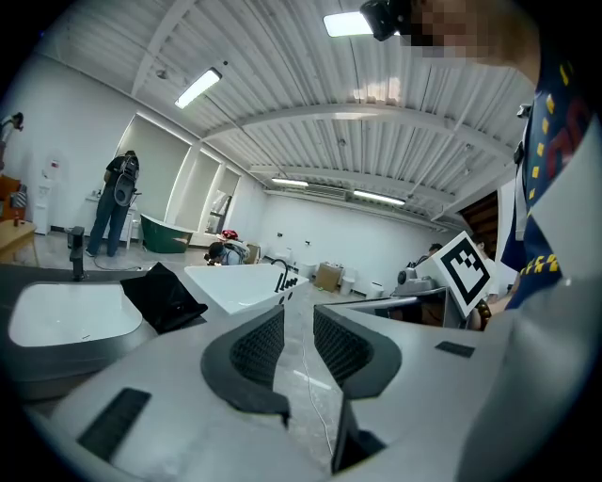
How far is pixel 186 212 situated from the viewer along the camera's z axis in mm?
3195

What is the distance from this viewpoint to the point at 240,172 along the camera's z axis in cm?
431.9

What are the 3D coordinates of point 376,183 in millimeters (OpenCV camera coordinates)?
(1709, -1236, 2819)

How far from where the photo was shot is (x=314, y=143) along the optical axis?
2.44m

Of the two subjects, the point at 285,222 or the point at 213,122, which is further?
the point at 285,222

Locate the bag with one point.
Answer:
[167,297]

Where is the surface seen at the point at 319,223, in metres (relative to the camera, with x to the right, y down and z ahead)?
(0.666, -0.515, 4.808)

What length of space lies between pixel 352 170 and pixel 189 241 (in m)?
4.23

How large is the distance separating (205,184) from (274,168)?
2036 millimetres

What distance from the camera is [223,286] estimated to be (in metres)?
1.06

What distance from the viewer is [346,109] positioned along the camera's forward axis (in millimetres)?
1366

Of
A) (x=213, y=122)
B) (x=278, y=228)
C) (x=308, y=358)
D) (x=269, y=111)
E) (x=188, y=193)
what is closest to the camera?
(x=308, y=358)

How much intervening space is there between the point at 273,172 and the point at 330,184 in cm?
174.0

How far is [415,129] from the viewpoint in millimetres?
1310

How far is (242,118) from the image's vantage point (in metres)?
2.08

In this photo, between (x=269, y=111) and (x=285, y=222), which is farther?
(x=285, y=222)

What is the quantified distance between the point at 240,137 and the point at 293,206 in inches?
115.62

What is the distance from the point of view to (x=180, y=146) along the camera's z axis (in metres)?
2.47
